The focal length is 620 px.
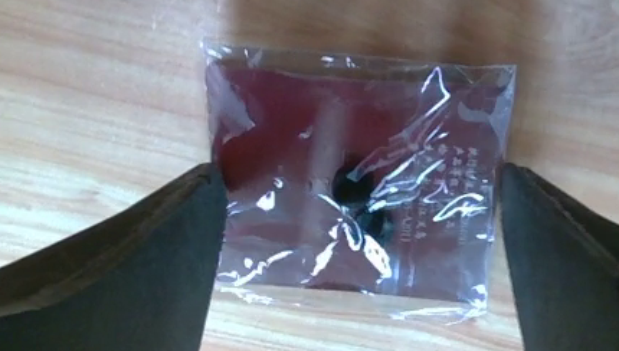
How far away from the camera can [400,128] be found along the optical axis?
5.60 inches

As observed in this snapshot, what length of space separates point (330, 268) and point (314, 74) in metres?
0.052

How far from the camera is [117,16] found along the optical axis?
141mm

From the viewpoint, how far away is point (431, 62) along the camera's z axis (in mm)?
136

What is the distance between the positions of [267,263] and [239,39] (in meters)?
0.059

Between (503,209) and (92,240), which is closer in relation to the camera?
(92,240)

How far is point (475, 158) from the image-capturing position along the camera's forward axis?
5.65 inches

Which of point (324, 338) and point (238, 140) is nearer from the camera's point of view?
point (238, 140)

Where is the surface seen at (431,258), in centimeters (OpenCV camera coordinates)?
(3.1, 2.1, 15.8)

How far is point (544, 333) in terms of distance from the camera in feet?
0.449

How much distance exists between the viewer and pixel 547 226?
0.127m

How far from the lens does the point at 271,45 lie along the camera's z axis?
139 millimetres

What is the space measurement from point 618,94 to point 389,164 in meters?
0.055

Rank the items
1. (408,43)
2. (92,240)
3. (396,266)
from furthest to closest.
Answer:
(396,266) → (408,43) → (92,240)

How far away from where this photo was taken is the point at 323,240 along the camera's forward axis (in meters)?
0.159

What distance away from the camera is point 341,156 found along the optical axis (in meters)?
0.147

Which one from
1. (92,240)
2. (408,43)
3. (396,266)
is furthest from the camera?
(396,266)

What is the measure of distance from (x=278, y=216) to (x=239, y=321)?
0.124 feet

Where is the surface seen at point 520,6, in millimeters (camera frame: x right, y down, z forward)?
(46, -37, 128)

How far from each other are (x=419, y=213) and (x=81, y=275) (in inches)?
3.25

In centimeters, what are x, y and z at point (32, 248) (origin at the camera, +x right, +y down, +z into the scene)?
(-7.3, 1.9, 17.5)

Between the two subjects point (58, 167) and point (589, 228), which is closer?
point (589, 228)

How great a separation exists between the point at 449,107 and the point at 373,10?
28 millimetres
